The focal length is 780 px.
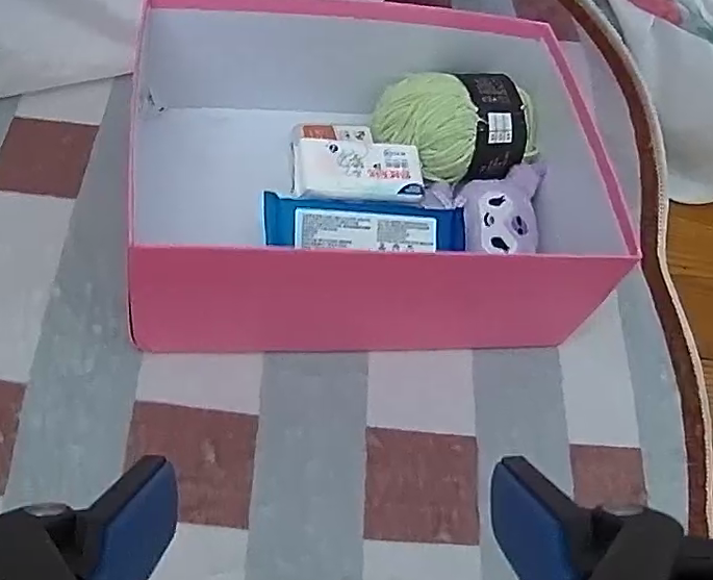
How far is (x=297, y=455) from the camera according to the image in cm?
42.8

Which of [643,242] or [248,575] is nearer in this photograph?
[248,575]

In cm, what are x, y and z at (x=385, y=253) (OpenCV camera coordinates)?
(1.4, -1.8, 38.0)

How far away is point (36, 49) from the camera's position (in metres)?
0.497

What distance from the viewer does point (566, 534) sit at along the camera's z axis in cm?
10.5

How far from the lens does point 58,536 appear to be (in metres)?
0.092

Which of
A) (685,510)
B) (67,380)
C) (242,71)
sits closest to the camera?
(67,380)

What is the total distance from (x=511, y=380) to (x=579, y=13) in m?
0.273

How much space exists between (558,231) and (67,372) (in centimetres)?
32.7

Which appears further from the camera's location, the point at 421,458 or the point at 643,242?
the point at 643,242

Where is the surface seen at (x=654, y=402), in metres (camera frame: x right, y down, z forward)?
(0.205, 0.077, 0.503)

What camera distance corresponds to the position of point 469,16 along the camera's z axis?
50.4 cm

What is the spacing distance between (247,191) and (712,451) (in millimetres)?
368

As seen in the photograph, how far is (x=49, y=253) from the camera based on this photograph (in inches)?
18.11

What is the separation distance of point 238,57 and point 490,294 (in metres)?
0.236

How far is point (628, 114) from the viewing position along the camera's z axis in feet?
1.843

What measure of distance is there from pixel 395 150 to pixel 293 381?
16.0 centimetres

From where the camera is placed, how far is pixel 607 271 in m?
0.426

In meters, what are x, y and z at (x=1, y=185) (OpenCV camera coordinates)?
(-0.236, -0.070, 0.478)

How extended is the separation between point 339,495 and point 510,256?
0.160 meters

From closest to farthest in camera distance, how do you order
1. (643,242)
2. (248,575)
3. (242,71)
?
(248,575)
(242,71)
(643,242)

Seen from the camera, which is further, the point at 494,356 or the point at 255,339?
the point at 494,356

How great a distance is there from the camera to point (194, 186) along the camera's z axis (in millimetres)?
511
